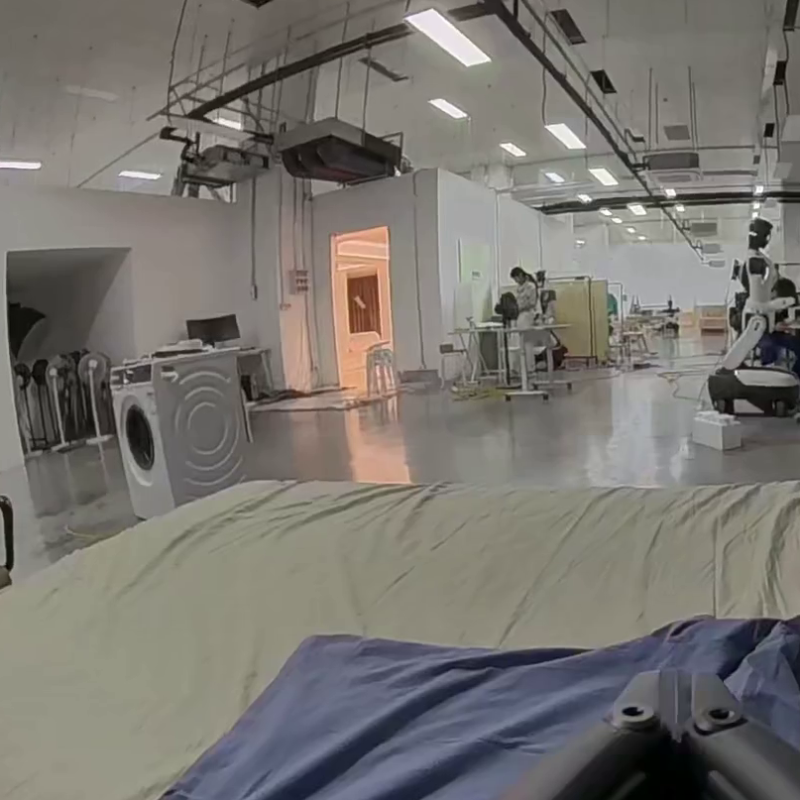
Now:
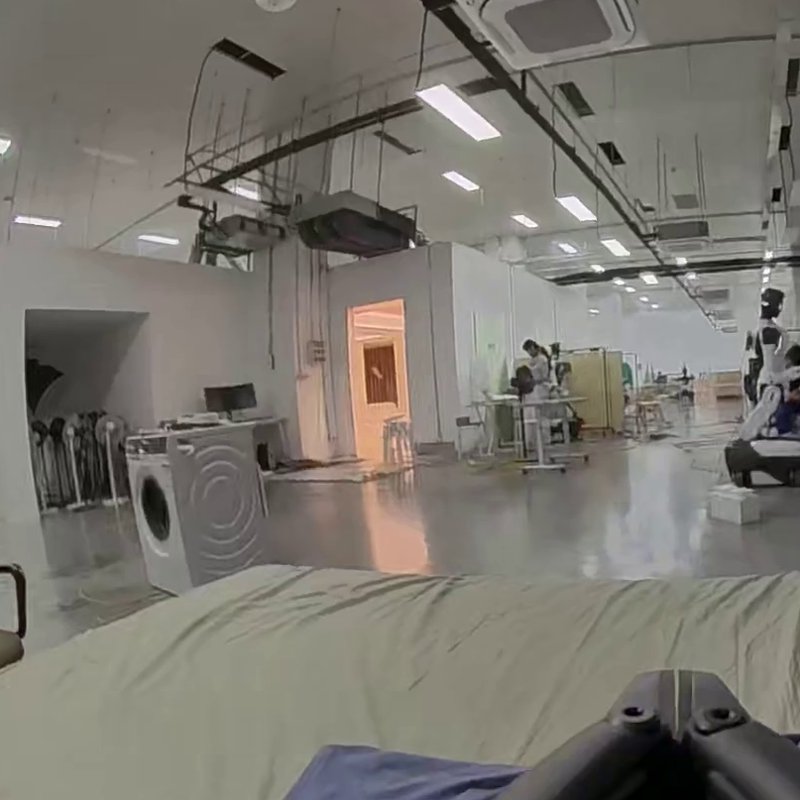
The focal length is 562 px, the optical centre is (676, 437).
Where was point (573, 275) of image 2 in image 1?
[560, 204]
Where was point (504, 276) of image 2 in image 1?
[490, 203]
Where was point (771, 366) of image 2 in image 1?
[757, 296]
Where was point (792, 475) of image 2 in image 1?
[775, 405]
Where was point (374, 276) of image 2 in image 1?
[358, 203]
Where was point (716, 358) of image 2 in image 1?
[702, 291]
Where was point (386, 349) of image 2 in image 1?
[369, 278]
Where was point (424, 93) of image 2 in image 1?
[413, 18]
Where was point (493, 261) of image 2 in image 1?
[479, 188]
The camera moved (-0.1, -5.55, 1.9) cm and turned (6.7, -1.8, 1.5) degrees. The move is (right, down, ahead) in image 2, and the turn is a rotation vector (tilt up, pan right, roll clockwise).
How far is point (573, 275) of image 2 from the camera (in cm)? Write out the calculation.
Match in image 1: (560, 204)
Lens distortion: too large to triangulate
Depth ≈ 812.3 cm
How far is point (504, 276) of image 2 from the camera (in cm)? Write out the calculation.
Match in image 1: (490, 203)
Lens distortion: too large to triangulate
Depth ≈ 804.9 cm
